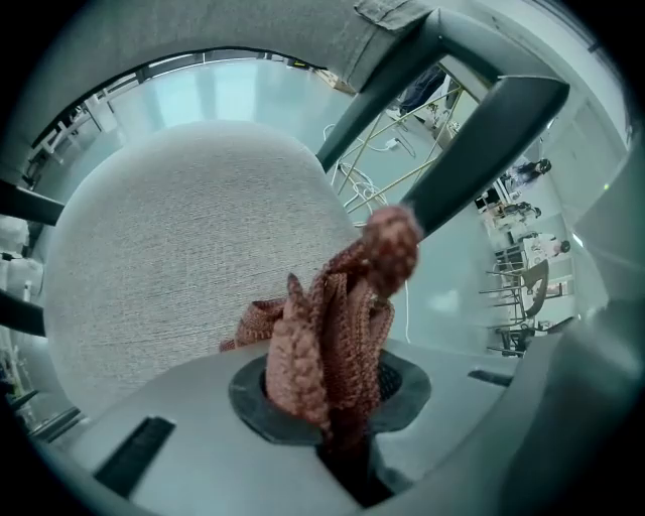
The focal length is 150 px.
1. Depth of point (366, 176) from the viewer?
From the viewpoint of this photo, point (366, 176) is 32.8 in away.
